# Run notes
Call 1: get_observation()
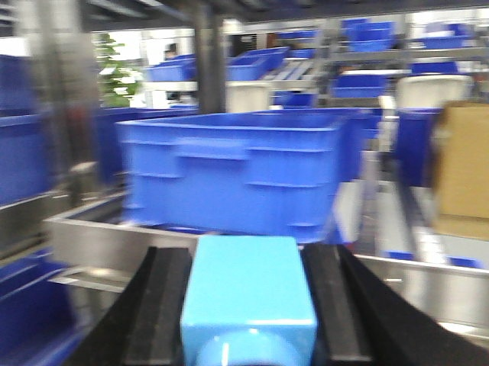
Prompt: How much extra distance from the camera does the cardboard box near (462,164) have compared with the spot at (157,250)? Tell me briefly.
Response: By about 40.0 cm.

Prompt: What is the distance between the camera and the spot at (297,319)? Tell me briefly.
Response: Maybe 7.9 cm.

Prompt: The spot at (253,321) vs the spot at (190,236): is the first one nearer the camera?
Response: Yes

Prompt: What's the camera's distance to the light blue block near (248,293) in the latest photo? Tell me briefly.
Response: It's roughly 8.6 cm from the lens.

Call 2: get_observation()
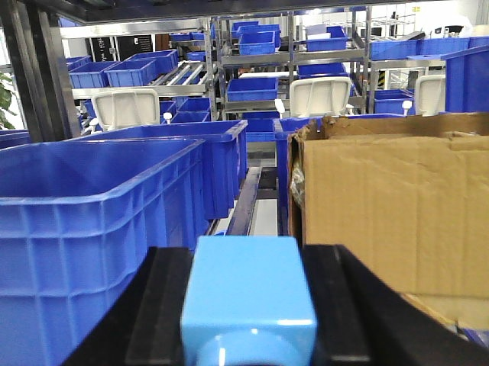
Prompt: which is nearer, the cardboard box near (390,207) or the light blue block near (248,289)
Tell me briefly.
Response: The light blue block, by the look of it.

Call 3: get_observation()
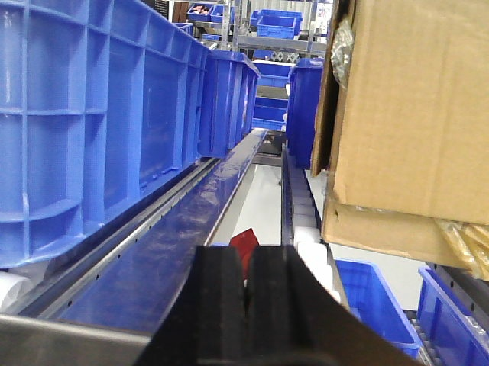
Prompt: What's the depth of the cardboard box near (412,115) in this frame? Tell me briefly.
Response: About 26.2 cm from the camera.

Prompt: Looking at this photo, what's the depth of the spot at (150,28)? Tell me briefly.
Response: Close to 32.8 cm.

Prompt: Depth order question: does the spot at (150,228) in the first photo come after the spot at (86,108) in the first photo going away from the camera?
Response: No

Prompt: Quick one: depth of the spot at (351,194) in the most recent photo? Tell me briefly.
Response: Approximately 27.6 cm.

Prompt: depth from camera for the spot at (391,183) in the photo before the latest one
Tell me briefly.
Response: Looks like 36.8 cm.

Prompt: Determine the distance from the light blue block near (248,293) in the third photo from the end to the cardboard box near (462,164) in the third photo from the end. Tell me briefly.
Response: They're about 50.9 cm apart.

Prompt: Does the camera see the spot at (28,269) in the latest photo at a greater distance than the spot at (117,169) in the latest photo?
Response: No

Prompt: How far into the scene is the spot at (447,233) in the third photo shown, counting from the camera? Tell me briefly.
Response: Depth: 27.8 cm.

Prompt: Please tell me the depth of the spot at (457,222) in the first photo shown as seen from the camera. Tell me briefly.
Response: Somewhere near 48.8 cm.

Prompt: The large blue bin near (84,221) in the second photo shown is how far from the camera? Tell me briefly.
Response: Looks like 29.8 cm.

